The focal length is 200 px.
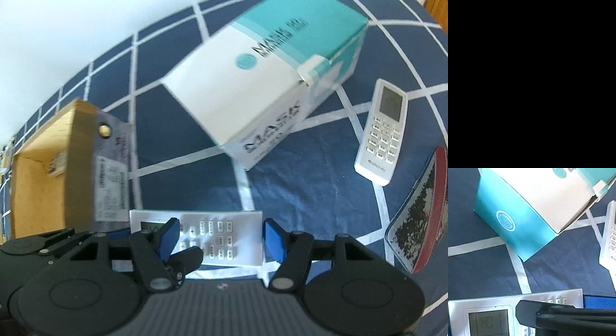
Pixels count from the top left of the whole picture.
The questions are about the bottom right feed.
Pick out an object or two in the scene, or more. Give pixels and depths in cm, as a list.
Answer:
- display (489, 327): 13.9 cm

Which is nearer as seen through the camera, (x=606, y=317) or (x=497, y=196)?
(x=606, y=317)

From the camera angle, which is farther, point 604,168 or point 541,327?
point 604,168

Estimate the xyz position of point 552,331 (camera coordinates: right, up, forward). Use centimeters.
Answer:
(1.0, -3.5, 8.7)

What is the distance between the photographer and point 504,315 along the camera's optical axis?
0.145m

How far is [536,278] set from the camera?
10.84 inches

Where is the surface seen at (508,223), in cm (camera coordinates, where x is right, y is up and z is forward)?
(-2.6, 3.3, 23.2)

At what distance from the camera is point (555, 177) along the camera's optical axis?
212mm

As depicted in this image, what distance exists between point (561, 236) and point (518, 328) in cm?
19.3

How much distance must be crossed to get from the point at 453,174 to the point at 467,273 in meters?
0.158

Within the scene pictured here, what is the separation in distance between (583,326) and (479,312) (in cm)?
9.0

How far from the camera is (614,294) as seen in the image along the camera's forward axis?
31.9 cm

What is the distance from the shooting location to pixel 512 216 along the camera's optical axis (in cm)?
21.6

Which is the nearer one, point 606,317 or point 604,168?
point 606,317

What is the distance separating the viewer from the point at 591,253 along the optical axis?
0.323m

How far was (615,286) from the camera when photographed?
1.063ft

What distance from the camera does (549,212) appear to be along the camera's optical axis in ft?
0.630

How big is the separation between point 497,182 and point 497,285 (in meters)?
0.128
